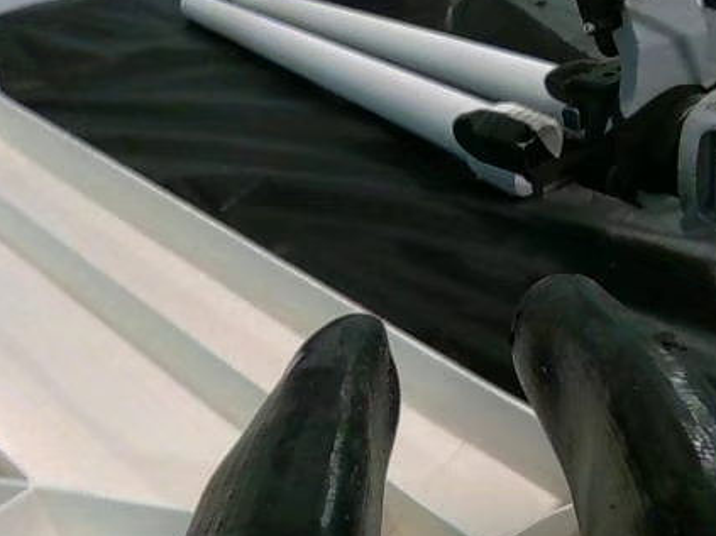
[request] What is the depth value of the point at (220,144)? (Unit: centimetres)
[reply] 39.7 cm.
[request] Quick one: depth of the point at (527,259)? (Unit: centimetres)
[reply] 32.3 cm.
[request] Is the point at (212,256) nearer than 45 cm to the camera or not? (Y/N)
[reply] Y.
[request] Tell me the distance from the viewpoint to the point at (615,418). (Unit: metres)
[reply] 0.068 m.
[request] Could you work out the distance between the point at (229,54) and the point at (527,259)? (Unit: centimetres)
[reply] 29.6 cm.
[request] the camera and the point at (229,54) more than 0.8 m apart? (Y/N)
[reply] N.
